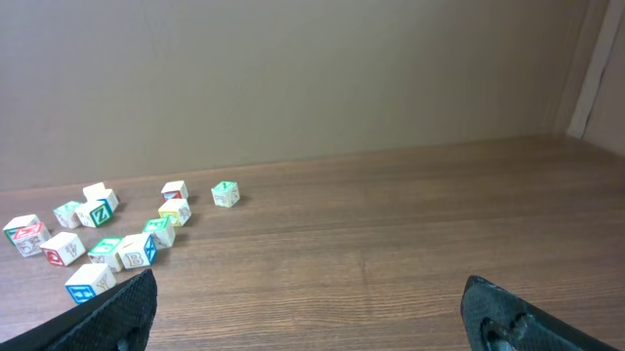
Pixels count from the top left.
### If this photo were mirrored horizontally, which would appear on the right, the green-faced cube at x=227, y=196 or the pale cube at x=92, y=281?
The pale cube.

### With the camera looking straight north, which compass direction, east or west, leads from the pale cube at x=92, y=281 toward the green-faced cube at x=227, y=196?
East.

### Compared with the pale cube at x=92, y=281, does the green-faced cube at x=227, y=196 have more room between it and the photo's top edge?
No.

